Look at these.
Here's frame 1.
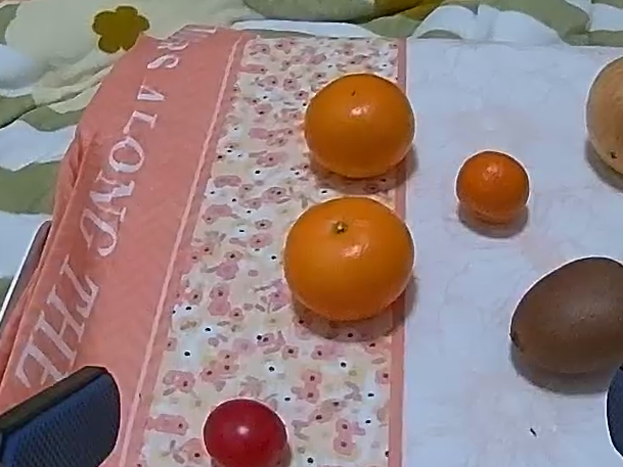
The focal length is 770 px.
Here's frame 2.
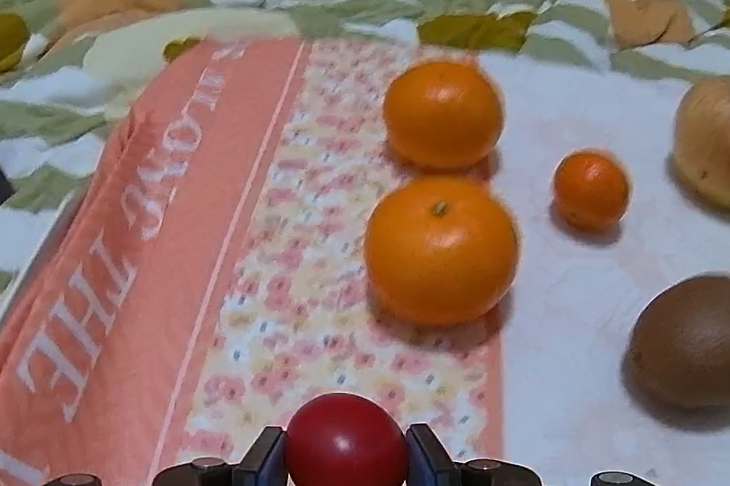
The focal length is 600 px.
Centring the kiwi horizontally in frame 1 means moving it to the left.
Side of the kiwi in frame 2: right.
